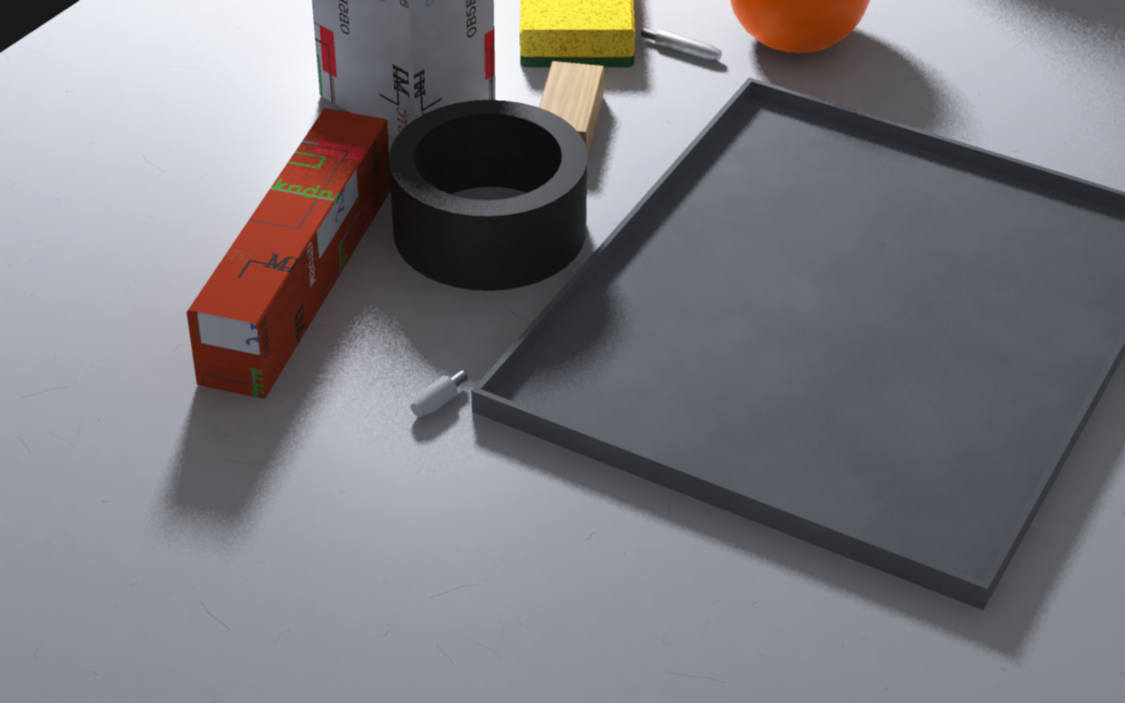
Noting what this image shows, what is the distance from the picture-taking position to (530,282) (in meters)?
1.104

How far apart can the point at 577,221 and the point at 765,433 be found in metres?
0.165

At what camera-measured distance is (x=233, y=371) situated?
1.031 metres

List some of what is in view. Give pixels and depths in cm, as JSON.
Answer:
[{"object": "tray", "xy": [838, 337], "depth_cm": 107.1}]

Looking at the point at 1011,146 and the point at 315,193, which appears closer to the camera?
the point at 315,193

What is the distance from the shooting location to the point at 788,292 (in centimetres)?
109.7

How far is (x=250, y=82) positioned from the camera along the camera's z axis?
124.4 centimetres

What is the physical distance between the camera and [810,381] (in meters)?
1.045

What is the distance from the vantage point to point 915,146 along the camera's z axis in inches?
46.94

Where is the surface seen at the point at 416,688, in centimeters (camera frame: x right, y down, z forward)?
(-6.1, 14.1, 90.3)

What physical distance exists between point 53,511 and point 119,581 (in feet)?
0.185

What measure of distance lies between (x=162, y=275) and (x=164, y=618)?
238 mm

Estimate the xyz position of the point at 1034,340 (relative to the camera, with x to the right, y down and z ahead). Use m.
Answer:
(0.234, -0.005, 1.069)

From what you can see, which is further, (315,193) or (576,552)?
(315,193)

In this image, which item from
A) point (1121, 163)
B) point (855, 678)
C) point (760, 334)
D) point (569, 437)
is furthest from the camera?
point (1121, 163)

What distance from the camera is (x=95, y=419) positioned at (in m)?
1.027

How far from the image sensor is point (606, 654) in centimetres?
91.7
